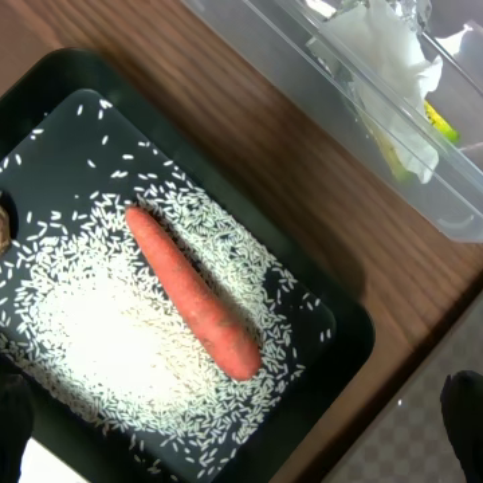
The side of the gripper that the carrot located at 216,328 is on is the left.
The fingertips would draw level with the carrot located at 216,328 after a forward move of 15.4 cm.
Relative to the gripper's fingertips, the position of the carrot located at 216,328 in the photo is higher.
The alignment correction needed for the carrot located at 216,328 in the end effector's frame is 1.3 cm to the left and 9.8 cm down.
